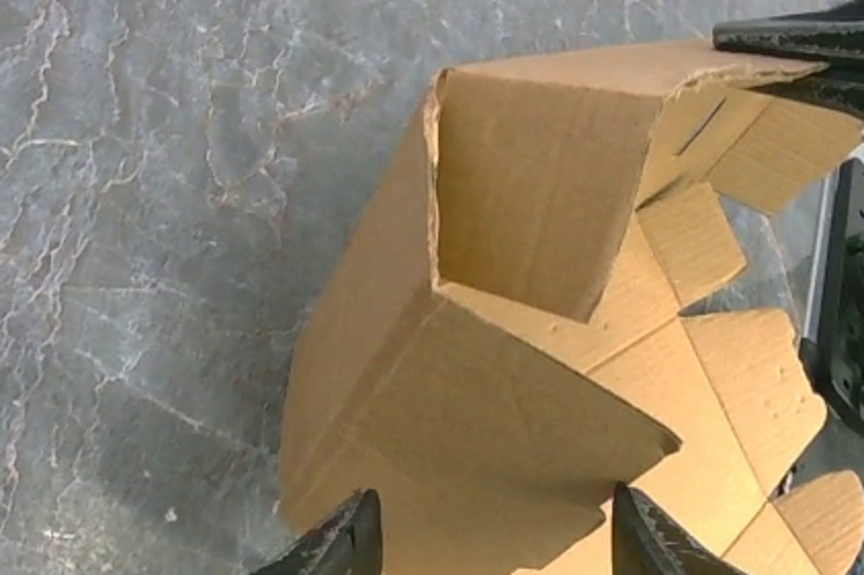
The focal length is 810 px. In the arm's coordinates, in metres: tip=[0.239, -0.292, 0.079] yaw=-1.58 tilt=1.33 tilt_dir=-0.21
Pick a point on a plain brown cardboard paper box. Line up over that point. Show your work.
Plain brown cardboard paper box: at (500, 363)
Going straight down, the gripper lands at: (434, 532)
Gap right in the picture ≈ -0.014 m (measured parallel to the ground, though from here the point appears right of the landing spot)
Gap up in the picture ≈ 0.018 m
Picture right, in the arm's axes = (cos(yaw), sin(yaw)) = (cos(-1.58), sin(-1.58)) = (-0.009, -1.000)
Picture up, in the arm's axes = (-sin(yaw), cos(yaw)) = (1.000, -0.009)
Move = gap right × picture right + gap up × picture up = -0.014 × (-0.009, -1.000) + 0.018 × (1.000, -0.009) = (0.018, 0.014) m
Target = tip + move = (0.239, -0.292) + (0.018, 0.014) = (0.257, -0.278) m
Length of the move = √(0.018² + 0.014²) = 0.023 m
Lined up before the move (within 0.02 m)? 0.023 ≥ 0.02, so no
